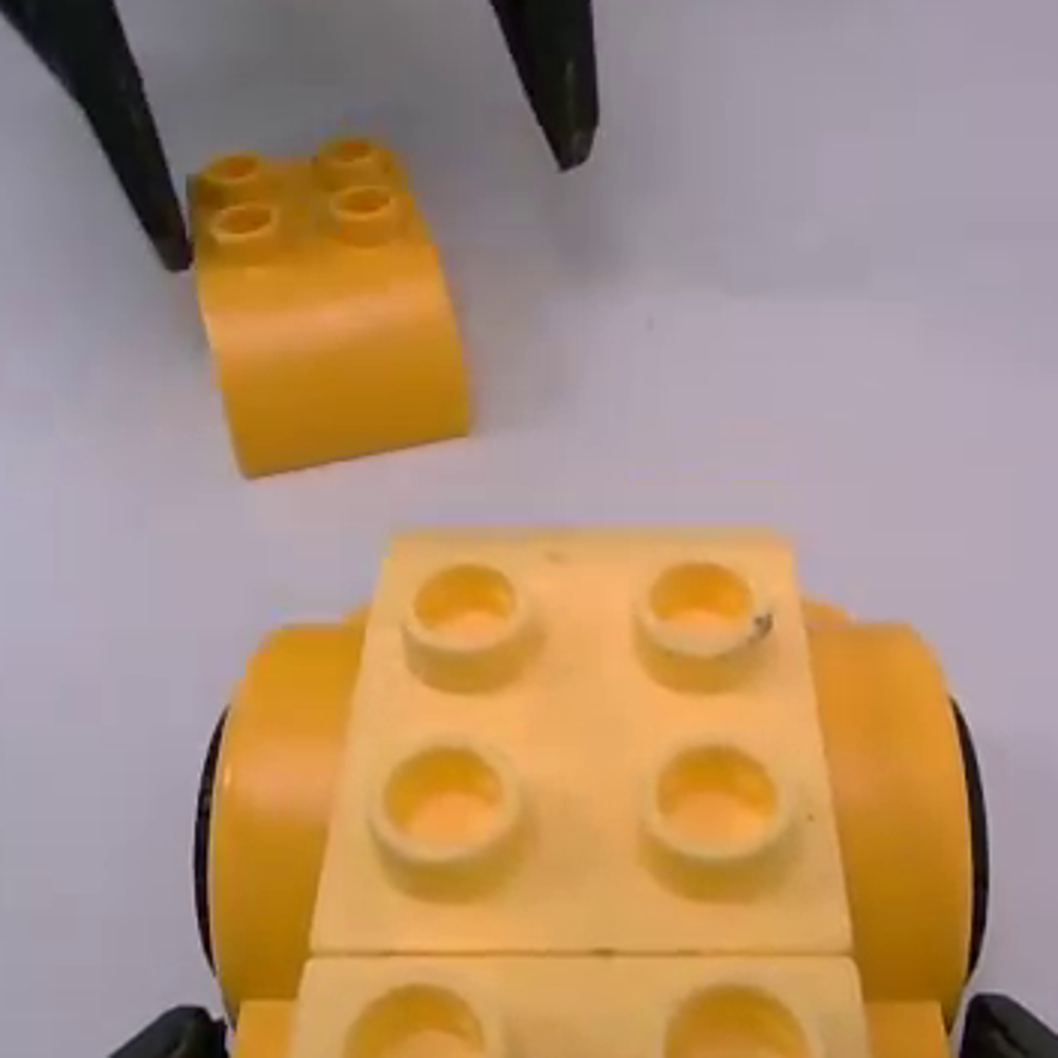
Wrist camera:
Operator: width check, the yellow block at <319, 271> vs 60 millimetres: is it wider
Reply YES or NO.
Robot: NO.
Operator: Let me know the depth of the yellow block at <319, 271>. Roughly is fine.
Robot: That's 15 centimetres.
